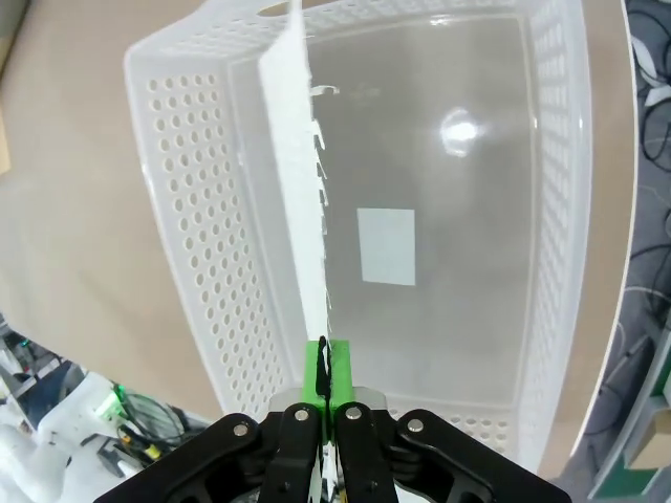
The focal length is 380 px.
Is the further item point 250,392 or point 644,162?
point 644,162

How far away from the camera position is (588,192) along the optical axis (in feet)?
0.37

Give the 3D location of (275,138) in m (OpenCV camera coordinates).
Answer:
(-0.038, -0.076, 0.229)

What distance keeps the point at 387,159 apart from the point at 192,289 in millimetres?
139

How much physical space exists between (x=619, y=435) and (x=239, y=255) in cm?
143.9

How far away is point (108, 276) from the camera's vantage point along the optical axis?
0.38 m

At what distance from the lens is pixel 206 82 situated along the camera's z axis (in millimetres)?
212

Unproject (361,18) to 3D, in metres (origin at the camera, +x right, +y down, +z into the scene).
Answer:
(0.013, -0.122, 0.165)

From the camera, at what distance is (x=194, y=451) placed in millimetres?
83

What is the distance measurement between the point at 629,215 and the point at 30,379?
2971 mm

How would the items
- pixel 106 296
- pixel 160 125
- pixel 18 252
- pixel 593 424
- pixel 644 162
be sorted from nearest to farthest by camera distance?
pixel 160 125
pixel 106 296
pixel 18 252
pixel 644 162
pixel 593 424

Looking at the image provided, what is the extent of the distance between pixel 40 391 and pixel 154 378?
2.58 metres

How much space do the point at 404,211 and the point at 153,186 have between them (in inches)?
5.63

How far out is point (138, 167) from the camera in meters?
0.29

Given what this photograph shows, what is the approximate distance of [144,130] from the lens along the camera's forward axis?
18.0 cm

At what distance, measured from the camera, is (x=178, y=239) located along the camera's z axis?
20.9 cm

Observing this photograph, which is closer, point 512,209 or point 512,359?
point 512,209

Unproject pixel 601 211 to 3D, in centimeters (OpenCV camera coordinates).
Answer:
(14.7, -2.7, 17.4)

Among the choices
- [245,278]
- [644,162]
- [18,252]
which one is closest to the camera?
[245,278]

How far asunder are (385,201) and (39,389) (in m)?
2.95

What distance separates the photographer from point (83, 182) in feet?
1.10

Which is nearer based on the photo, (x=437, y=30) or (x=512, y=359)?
(x=437, y=30)

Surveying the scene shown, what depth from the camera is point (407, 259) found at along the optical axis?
9.07 inches
